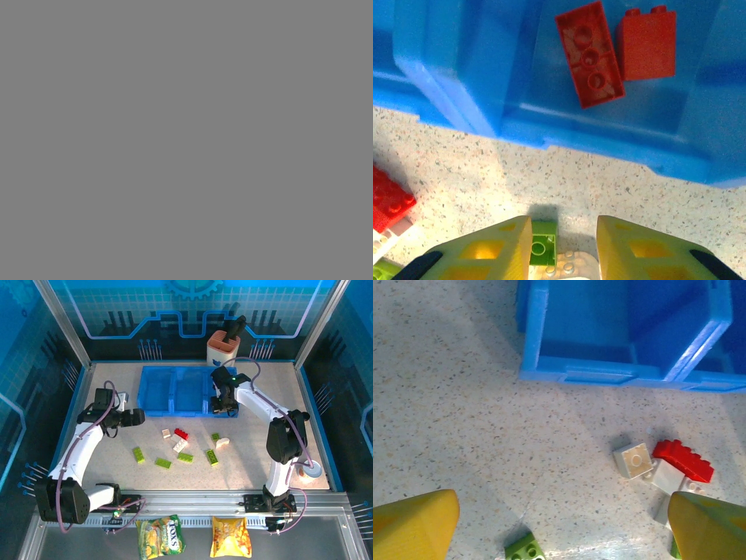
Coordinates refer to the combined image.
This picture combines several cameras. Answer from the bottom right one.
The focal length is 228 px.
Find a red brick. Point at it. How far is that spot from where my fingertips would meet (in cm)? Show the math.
Where the fingertips would meet: pixel (562, 503), depth ≈ 9.3 cm
Red brick: pixel (681, 461), depth ≈ 25.5 cm
Forward = object depth - fingertip depth = 25.5 - 9.3 = 16.2 cm
Right of the fingertips ≈ 13.7 cm
Down from the fingertips ≈ 1.3 cm
Total distance = sqrt(forward^2 + right^2 + down^2) = sqrt(16.2^2 + 13.7^2 + 1.3^2) = 21.3 cm
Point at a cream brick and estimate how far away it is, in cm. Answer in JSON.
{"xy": [633, 459], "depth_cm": 25.0}
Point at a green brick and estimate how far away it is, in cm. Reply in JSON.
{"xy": [525, 549], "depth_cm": 21.6}
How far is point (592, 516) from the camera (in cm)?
25.3
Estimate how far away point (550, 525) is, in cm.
24.0
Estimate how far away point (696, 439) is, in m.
0.302
